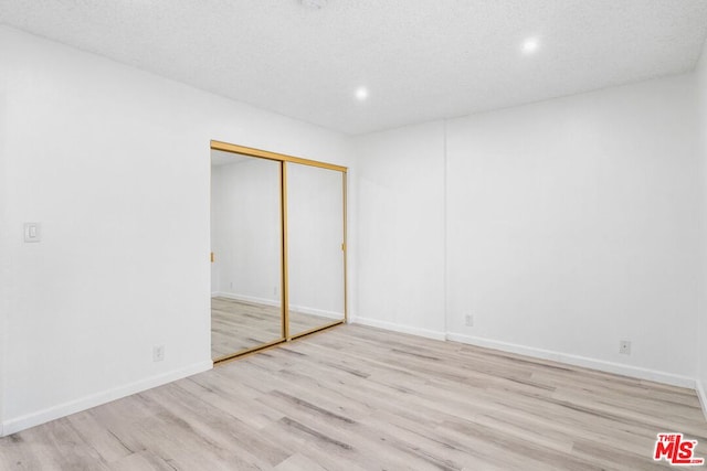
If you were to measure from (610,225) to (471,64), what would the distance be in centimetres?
194

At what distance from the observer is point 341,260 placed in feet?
16.5

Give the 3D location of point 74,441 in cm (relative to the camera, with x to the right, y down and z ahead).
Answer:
(-172, 128, 222)

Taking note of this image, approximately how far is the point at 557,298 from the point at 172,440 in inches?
136

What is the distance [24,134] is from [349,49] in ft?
7.41

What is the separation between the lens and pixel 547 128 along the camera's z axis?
3.60 m

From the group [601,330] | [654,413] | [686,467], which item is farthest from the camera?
[601,330]

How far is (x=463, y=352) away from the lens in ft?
12.6

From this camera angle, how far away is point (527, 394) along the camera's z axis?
2844 mm

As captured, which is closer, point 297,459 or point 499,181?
point 297,459

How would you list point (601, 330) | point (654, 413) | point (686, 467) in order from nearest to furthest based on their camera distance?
1. point (686, 467)
2. point (654, 413)
3. point (601, 330)

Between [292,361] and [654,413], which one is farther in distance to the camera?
[292,361]

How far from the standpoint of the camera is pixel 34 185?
241 centimetres

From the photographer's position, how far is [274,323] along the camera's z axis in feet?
13.7

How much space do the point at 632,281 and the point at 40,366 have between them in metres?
4.66

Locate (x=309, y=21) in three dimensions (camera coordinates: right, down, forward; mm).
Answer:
(-274, -1348, 2262)

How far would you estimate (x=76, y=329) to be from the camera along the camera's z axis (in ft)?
8.47

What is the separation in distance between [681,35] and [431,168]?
7.78ft

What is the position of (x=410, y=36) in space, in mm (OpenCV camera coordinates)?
(383, -1339, 2422)

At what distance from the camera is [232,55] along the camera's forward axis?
271cm

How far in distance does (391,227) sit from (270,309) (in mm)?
1831

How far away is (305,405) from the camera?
268 centimetres

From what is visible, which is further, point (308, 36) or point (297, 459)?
point (308, 36)
